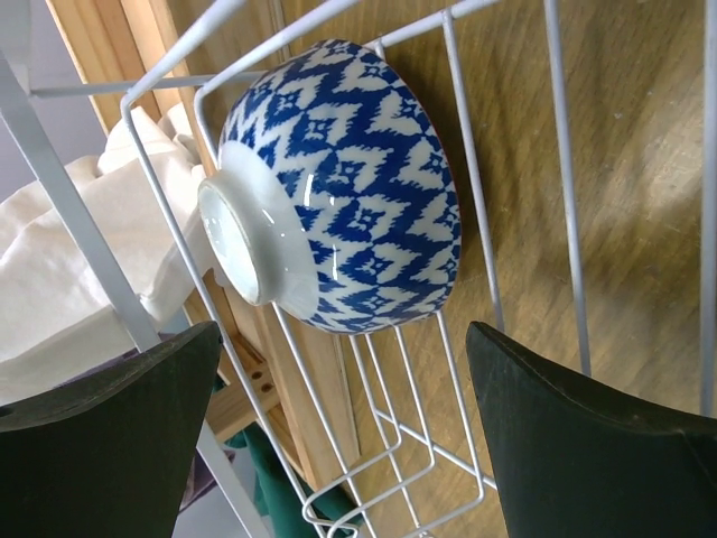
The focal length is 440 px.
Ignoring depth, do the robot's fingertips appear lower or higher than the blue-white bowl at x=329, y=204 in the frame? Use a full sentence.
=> In the frame, the robot's fingertips appear lower than the blue-white bowl at x=329, y=204.
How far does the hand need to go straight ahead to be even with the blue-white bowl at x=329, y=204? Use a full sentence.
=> Along where the gripper points, the separation between its tips and the blue-white bowl at x=329, y=204 is 0.7 inches.
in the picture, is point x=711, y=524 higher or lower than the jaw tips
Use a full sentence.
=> In the picture, point x=711, y=524 appears lower than the jaw tips.
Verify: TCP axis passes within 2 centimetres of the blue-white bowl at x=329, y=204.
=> No
